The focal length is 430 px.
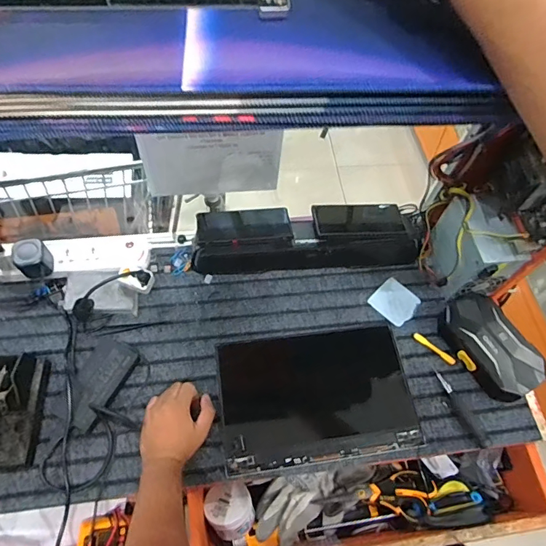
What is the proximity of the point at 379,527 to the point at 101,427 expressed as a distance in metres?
0.494

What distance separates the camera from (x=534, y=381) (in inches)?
28.52

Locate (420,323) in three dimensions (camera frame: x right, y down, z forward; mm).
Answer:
(275, 95, 812)

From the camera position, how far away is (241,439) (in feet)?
2.187

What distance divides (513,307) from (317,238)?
0.976 metres

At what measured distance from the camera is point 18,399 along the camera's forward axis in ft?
2.132

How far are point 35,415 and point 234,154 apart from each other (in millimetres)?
512

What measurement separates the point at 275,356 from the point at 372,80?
1.161 metres

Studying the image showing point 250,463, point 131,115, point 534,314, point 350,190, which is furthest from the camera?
point 350,190

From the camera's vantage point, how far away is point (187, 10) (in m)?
0.291

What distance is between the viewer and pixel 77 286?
775mm

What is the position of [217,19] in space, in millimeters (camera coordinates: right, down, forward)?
(-37, -169, 290)

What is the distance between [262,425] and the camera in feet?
4.190

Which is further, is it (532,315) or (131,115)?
(532,315)

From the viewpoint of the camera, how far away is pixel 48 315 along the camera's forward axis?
30.53 inches

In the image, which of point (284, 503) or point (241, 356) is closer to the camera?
point (284, 503)

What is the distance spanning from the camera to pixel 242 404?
135.6 centimetres

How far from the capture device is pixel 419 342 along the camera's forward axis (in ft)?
2.605

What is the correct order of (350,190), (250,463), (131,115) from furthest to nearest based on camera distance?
(350,190) > (250,463) > (131,115)

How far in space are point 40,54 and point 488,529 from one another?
0.808 meters

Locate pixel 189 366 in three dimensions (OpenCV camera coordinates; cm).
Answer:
(-14.4, 16.0, 74.4)

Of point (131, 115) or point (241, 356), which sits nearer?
point (131, 115)

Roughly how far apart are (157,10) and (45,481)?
25.43 inches
